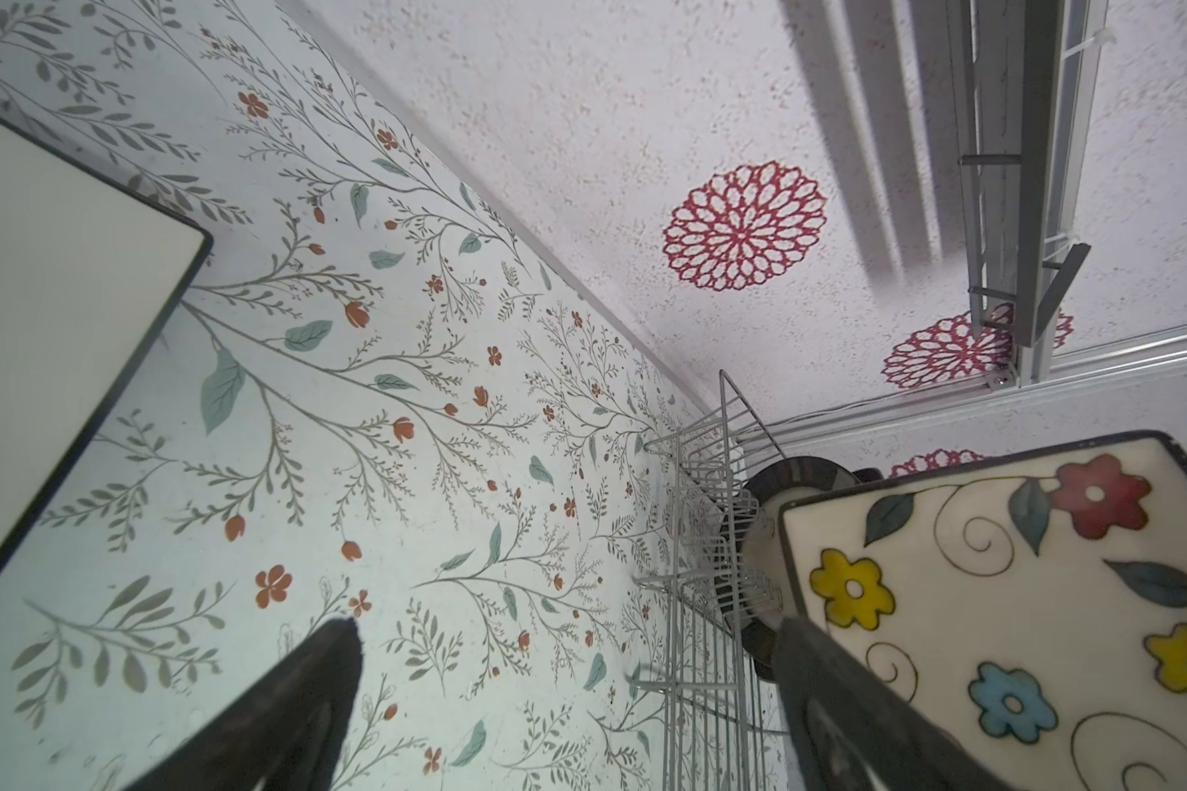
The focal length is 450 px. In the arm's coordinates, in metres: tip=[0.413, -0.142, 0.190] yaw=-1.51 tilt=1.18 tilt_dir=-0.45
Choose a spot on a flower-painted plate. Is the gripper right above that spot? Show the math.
Flower-painted plate: pixel (1031, 586)
Where the gripper would land: (240, 642)
Offset right in the picture ≈ 0.367 m
Offset up in the picture ≈ 0.026 m
Picture right, in the arm's axes = (cos(yaw), sin(yaw)) = (cos(-1.51), sin(-1.51)) = (0.061, -0.998)
Picture up, in the arm's axes = (-sin(yaw), cos(yaw)) = (0.998, 0.061)
Move = offset right · picture right + offset up · picture up = 0.367 · (0.061, -0.998) + 0.026 · (0.998, 0.061) = (0.048, -0.365) m
New position = tip + move = (0.413, -0.142) + (0.048, -0.365) = (0.461, -0.507) m
Length of the move = √(0.048² + (-0.365)²) = 0.368 m
Lined up (within 0.02 m)? 0.368 ≥ 0.02, so no
